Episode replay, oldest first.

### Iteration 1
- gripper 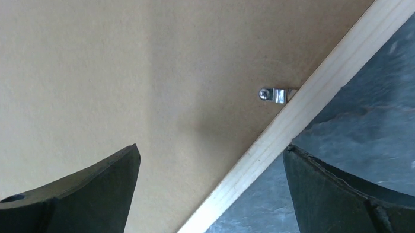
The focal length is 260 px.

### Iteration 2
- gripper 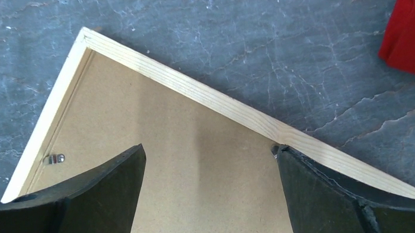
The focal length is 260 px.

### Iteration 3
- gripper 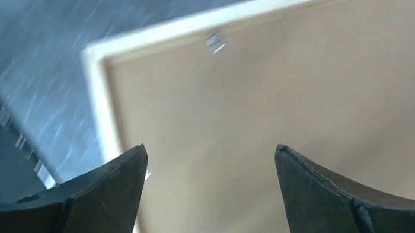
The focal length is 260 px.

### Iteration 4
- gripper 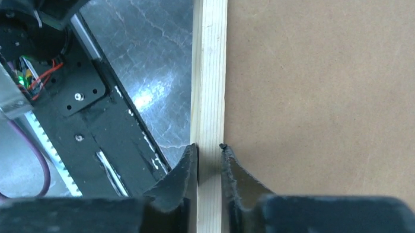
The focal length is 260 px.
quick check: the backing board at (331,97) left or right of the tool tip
right
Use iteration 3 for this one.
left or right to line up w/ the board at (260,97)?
right
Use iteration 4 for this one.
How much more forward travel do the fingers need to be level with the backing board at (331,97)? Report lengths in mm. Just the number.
66
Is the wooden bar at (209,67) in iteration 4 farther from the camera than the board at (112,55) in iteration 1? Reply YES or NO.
NO
